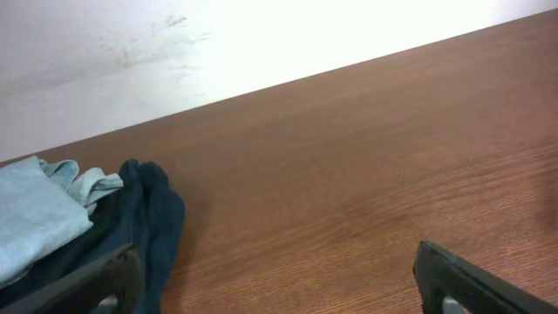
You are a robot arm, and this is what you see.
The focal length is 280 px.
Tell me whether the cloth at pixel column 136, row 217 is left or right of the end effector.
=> Left
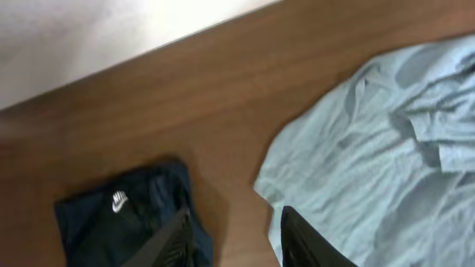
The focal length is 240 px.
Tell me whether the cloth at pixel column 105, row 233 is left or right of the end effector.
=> Left
